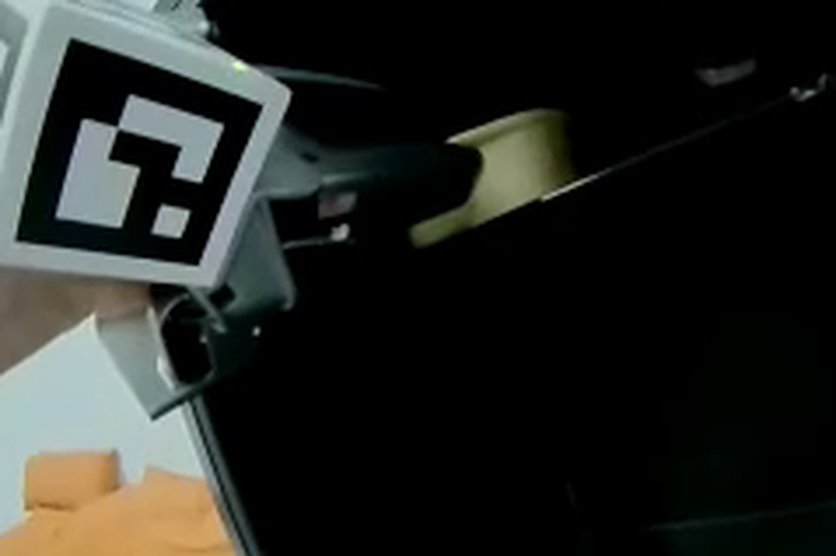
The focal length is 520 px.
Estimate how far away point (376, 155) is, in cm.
19.6
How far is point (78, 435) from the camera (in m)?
1.232
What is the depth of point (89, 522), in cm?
99.2
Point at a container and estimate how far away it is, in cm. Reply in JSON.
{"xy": [512, 152], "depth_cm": 24.1}
